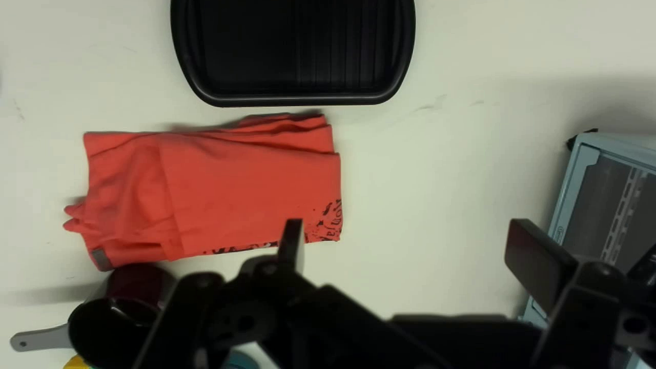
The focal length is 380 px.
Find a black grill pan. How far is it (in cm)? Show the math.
Location: (292, 98)
Opposite edges: (175, 53), (412, 53)
Size in pixels = 412 − 175 = 237 px
Physical size ≈ 25.7 cm
Depth = focal length × physical size ÷ size in pixels = 380 × 25.7 ÷ 237 = 41.2 cm
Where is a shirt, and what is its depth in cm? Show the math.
Location: (246, 189)
Opposite edges: (74, 203), (341, 177)
Size in pixels = √((341 − 74)² + (203 − 177)²) = 268 px
Physical size ≈ 33.1 cm
Depth = focal length × physical size ÷ size in pixels = 380 × 33.1 ÷ 268 = 46.9 cm
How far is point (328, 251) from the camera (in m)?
0.53
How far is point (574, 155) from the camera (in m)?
0.49
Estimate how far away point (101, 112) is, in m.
0.43
